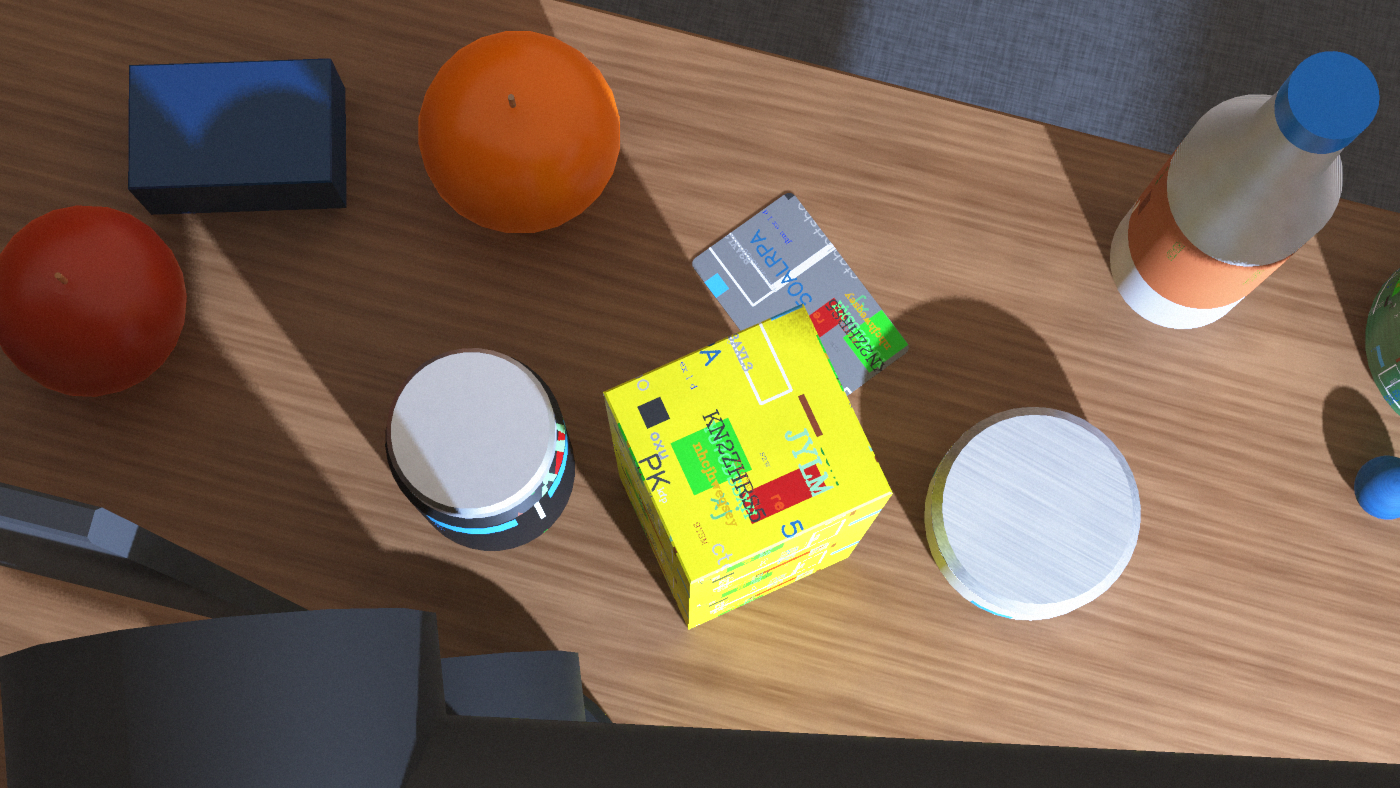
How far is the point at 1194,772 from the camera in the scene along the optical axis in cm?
57.7

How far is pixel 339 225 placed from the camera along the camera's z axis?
964 mm

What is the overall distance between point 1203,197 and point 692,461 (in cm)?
22.1

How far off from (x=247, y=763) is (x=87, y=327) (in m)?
0.42

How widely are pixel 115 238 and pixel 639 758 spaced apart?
0.43 meters

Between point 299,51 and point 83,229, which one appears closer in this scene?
point 83,229

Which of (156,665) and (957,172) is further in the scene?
(957,172)

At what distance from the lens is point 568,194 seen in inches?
35.80

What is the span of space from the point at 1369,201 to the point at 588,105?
861mm

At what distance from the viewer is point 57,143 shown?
96.9 centimetres

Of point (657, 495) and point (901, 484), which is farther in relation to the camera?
point (901, 484)

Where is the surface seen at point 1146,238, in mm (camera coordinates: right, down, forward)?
(177, -62, 893)

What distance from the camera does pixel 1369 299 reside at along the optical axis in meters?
0.96

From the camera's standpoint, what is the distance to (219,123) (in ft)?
3.04

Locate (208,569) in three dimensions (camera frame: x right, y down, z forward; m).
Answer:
(-0.131, 0.047, 0.601)

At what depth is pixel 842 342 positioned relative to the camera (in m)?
0.96

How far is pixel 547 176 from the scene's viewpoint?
2.951ft
